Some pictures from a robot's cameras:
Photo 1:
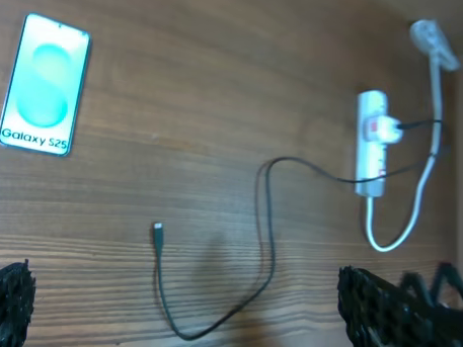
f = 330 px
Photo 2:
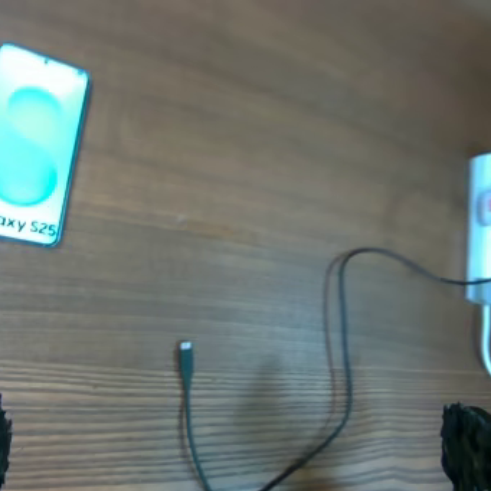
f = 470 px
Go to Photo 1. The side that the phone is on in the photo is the left.
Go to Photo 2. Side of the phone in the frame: left.
